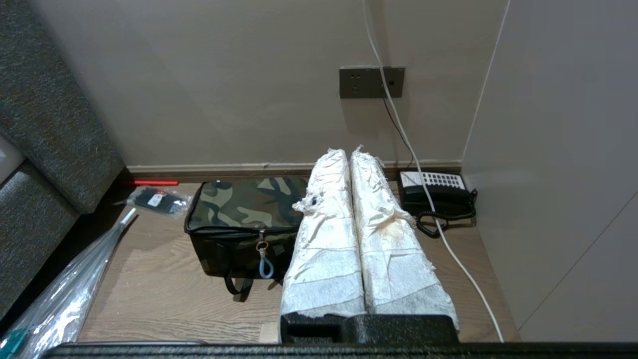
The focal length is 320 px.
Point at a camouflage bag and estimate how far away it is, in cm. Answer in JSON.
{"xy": [242, 221], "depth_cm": 78.5}
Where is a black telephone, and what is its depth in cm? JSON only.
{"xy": [452, 198], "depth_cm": 95.3}
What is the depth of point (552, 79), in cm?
59.9
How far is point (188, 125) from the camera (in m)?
1.01
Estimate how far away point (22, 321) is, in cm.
75.5
